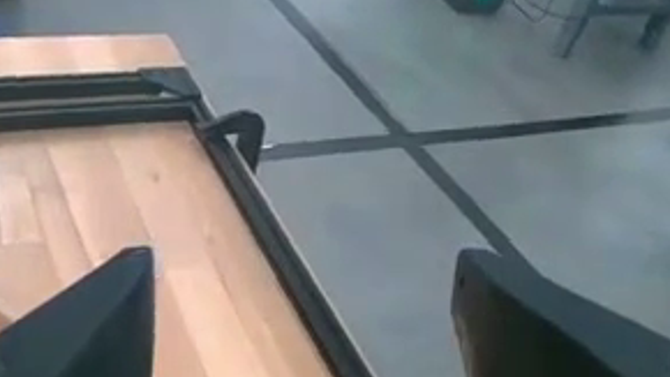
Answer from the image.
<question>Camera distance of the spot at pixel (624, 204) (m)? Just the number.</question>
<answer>2.688</answer>
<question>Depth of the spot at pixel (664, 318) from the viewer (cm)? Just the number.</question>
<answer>225.6</answer>
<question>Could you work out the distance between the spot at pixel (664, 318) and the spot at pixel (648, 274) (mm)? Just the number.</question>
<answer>185</answer>
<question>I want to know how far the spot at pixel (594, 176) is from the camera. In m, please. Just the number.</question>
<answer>2.793</answer>
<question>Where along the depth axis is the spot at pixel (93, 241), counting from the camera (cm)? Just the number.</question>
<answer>65.5</answer>
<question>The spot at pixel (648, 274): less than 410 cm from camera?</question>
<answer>yes</answer>
